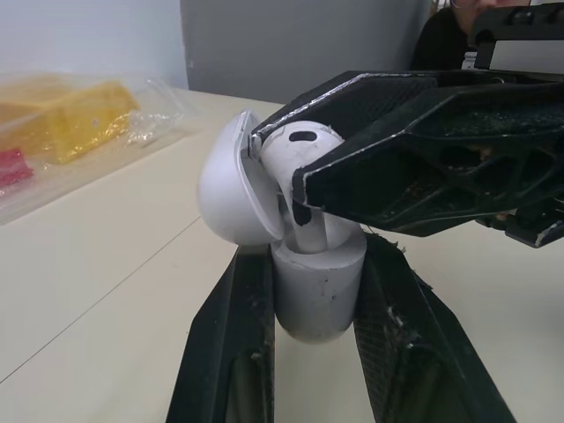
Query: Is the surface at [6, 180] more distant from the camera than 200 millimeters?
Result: Yes
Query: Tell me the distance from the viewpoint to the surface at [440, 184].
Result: 63 millimeters
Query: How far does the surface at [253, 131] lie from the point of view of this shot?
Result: 72 millimeters
